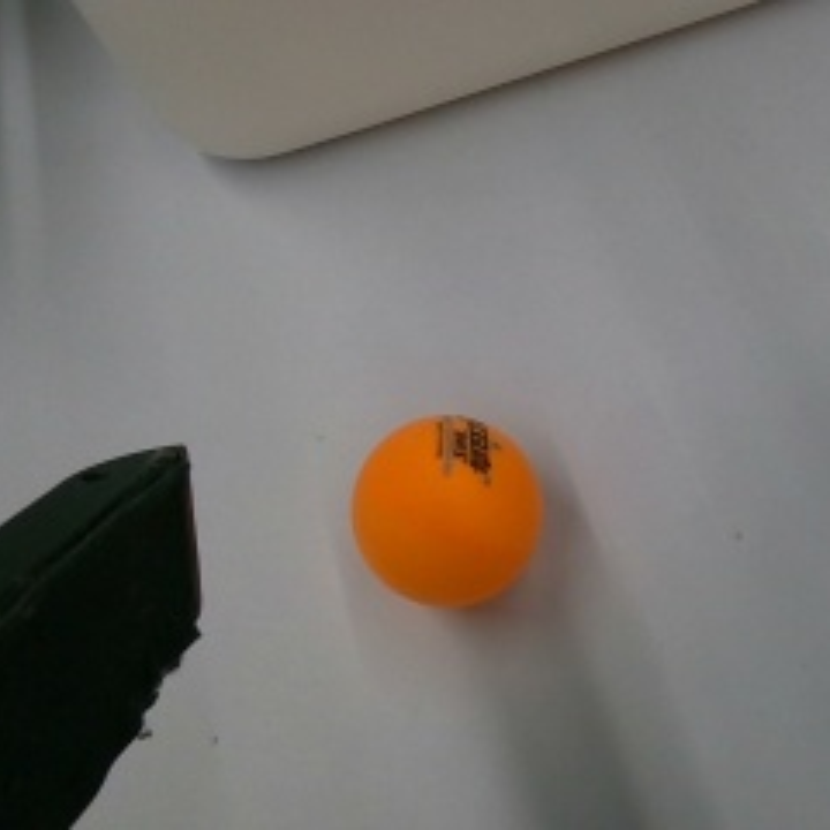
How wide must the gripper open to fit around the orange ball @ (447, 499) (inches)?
It measures about 1.5 in.
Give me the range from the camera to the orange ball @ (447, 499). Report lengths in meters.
That's 0.144 m.
